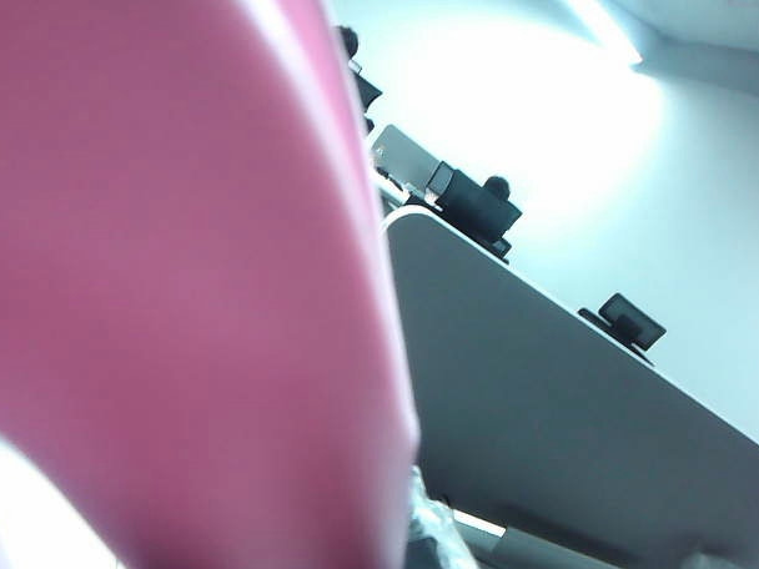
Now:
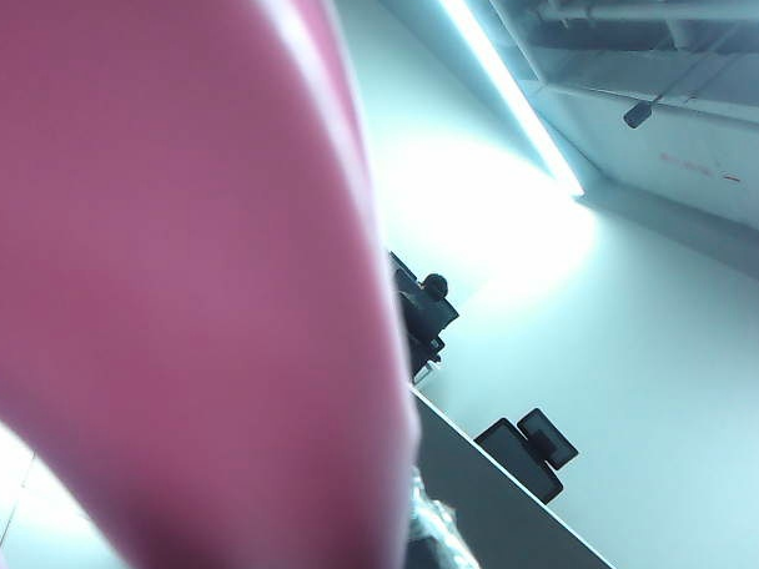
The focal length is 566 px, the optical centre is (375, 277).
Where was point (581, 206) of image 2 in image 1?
[641, 75]
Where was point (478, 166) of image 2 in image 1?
[523, 52]
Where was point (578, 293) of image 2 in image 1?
[649, 170]
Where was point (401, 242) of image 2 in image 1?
[452, 150]
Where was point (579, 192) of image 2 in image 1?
[637, 60]
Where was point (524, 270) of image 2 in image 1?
[587, 155]
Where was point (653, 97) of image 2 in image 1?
out of view
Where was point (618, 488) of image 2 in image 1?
[713, 361]
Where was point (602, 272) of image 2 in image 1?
[672, 143]
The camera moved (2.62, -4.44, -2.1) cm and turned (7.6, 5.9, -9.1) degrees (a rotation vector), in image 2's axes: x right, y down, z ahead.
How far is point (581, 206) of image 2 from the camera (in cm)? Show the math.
Match in image 1: (641, 75)
Lens distortion: small
With the camera's turn undone = (641, 75) rotated by (-7.6, -5.9, 9.1) degrees = (586, 199)
Shift in y = 199 - 206 = -7 px, too small to triangulate
Depth ≈ 466.3 cm
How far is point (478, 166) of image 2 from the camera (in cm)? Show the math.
Match in image 1: (523, 52)
Lens distortion: small
With the camera's turn undone = (523, 52) rotated by (-7.6, -5.9, 9.1) degrees = (483, 159)
Shift in y = 159 - 166 = -7 px, too small to triangulate
Depth ≈ 471.8 cm
